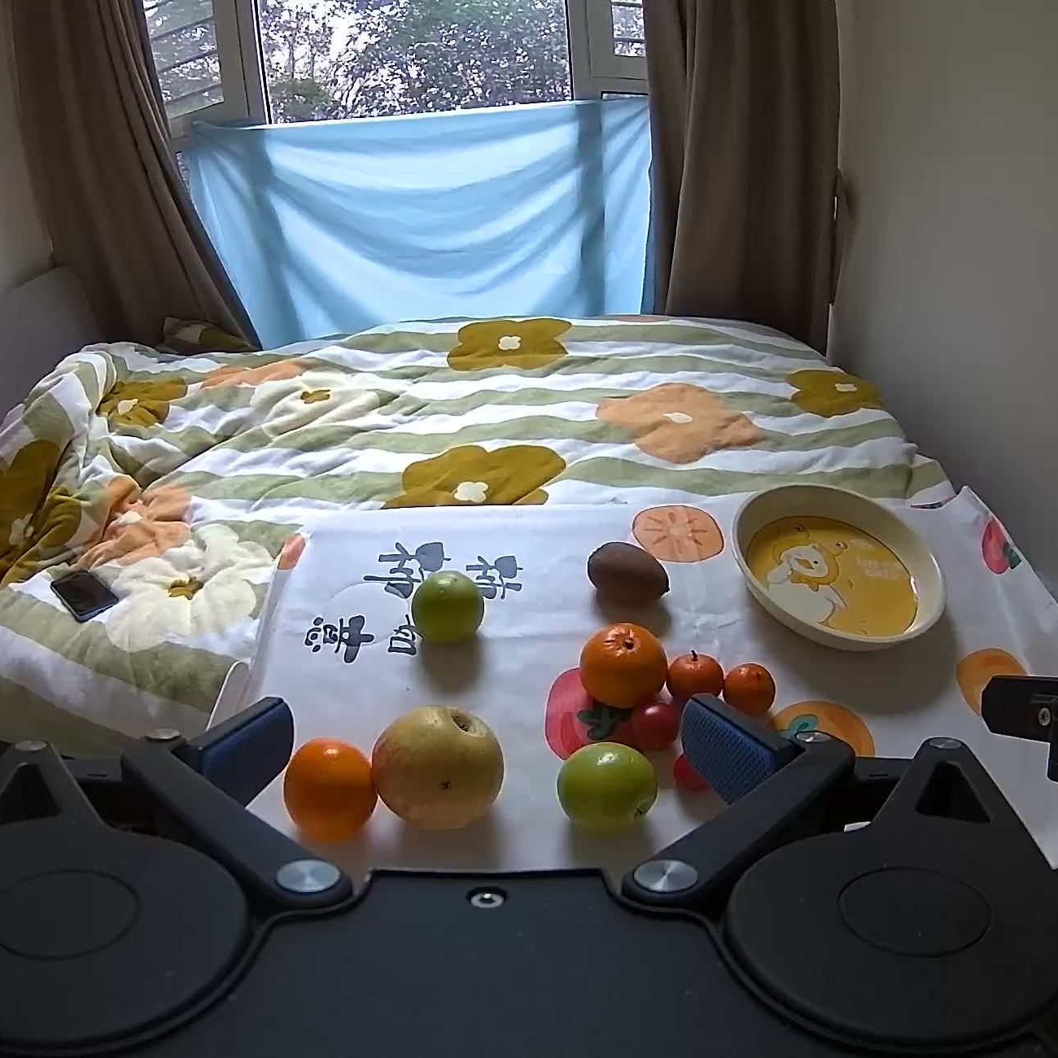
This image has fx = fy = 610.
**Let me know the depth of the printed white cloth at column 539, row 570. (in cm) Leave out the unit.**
49.9

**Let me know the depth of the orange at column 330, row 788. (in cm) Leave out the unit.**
31.0

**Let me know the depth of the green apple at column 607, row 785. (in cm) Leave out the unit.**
30.3

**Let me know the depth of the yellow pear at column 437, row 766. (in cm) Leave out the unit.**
29.8

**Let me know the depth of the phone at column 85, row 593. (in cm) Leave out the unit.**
79.5

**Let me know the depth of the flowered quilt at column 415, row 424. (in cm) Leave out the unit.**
109.7

